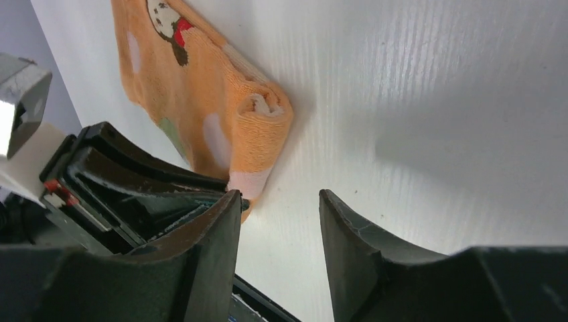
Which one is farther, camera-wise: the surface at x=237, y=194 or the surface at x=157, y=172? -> surface at x=157, y=172
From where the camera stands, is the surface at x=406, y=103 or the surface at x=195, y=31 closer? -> surface at x=406, y=103
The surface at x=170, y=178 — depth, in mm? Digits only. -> 219
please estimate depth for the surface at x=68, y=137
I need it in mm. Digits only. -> 201
